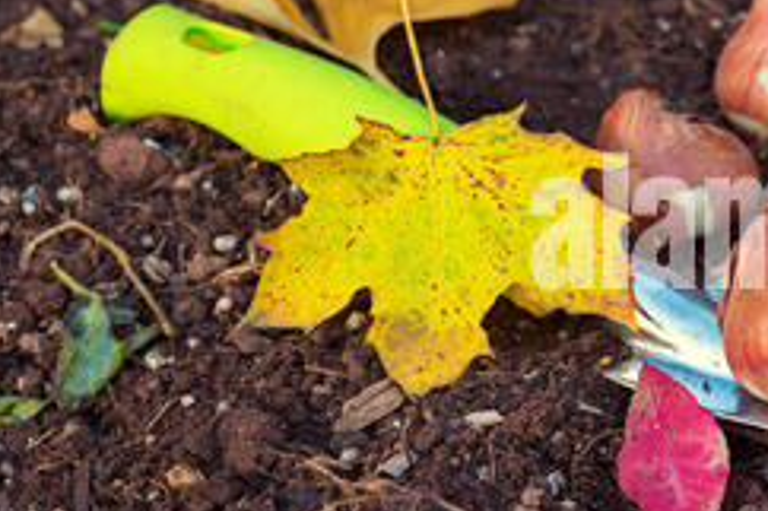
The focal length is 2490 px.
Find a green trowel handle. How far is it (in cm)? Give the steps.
Location: (245, 87)
Opposite edges: (106, 58), (449, 131)
Size in the image = √((449 - 106)² + (131 - 58)²) = 351 px
Physical size ≈ 10.3 cm
Distance from the camera = focal length · physical size / size in the image = 2490 · 10.3 / 351 = 73.1 cm
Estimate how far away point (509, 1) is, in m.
0.800
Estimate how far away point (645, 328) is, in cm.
68.2
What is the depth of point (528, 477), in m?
0.656
